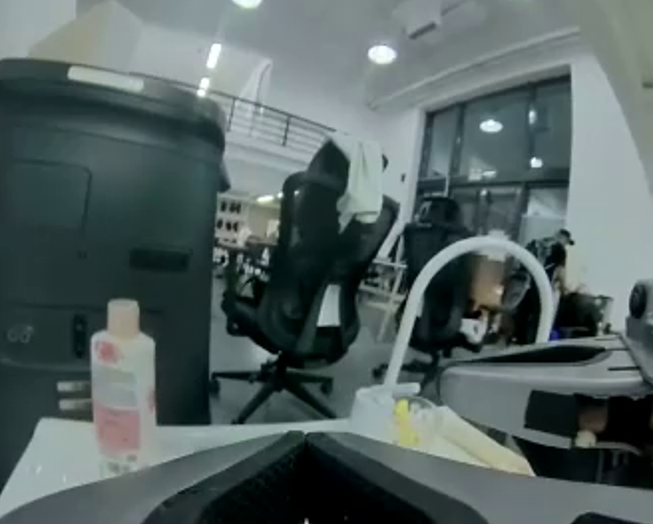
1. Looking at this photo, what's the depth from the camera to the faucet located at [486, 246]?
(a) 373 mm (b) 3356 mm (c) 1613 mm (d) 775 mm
a
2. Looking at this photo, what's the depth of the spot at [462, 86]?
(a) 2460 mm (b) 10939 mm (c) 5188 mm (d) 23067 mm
c
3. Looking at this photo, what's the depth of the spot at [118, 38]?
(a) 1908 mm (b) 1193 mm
b
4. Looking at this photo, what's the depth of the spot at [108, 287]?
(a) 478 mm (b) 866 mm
a
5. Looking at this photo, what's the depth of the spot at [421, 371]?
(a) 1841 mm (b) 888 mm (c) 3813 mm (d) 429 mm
a
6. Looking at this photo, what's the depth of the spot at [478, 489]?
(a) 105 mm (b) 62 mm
b
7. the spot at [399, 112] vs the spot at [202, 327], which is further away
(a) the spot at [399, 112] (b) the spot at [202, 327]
a
